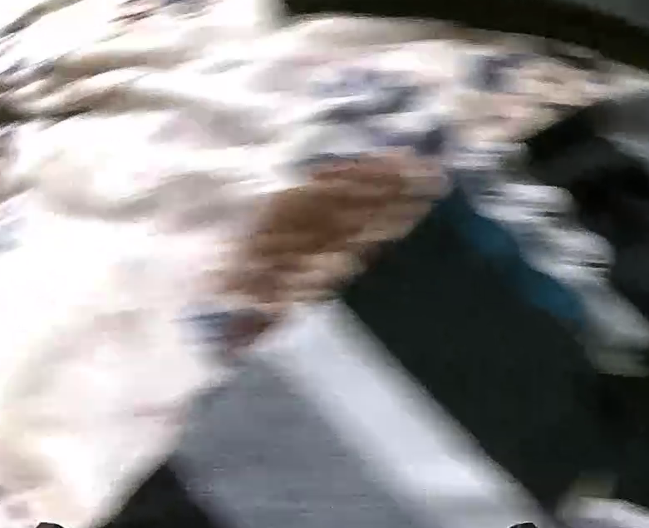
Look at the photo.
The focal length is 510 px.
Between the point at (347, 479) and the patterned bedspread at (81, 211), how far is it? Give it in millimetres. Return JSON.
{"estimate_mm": 265}
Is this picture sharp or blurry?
It is very blurry, as if the camera was moving when it was taken.
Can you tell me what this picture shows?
It shows a rumpled, pale patterned fabric with a brown patch, next to dark, grey, white and teal shapes that are hard to identify.
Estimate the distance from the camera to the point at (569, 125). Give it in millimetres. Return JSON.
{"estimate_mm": 259}
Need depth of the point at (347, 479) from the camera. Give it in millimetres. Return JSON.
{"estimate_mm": 203}
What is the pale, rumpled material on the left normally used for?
It looks like bedding, used for covering a bed.
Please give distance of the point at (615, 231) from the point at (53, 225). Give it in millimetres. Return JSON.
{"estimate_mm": 361}
